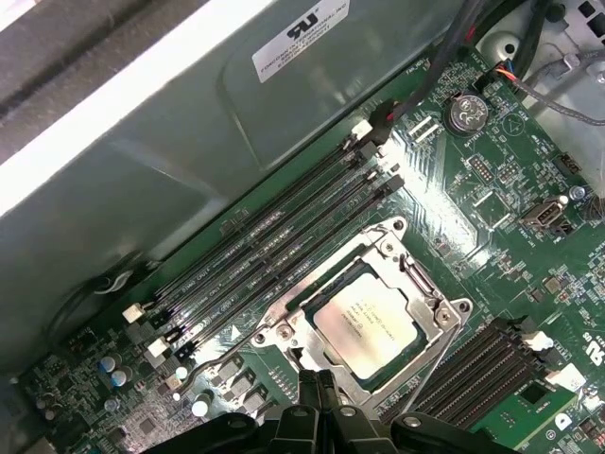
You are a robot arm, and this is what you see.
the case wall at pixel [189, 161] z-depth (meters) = 0.116
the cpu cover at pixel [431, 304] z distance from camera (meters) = 0.195
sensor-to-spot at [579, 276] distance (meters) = 0.200
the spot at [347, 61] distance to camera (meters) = 0.134
